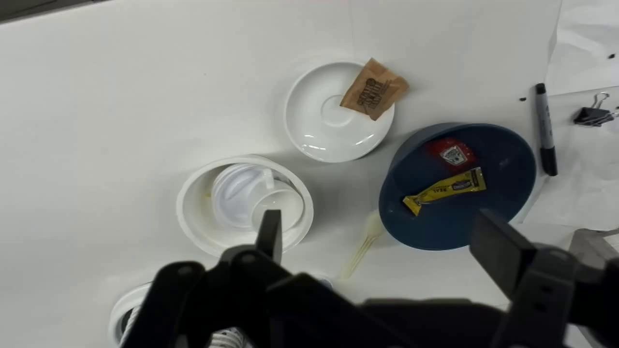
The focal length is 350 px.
Q: depth of the surface at (362, 131)
A: roughly 16.3 inches
Q: Do you think the surface at (219, 281) or the surface at (170, 163) is closer to the camera?
A: the surface at (219, 281)
Q: Assess if the surface at (507, 100) is at a larger distance from the camera than the surface at (207, 42).
A: yes
Q: depth from camera for the surface at (350, 193)
A: roughly 18.8 inches
Q: Depth of the surface at (441, 36) from the viewer?
A: roughly 14.5 inches
Q: If I drew a straight line from the surface at (350, 193) to the surface at (507, 100), how long would it be?
A: roughly 8.6 inches
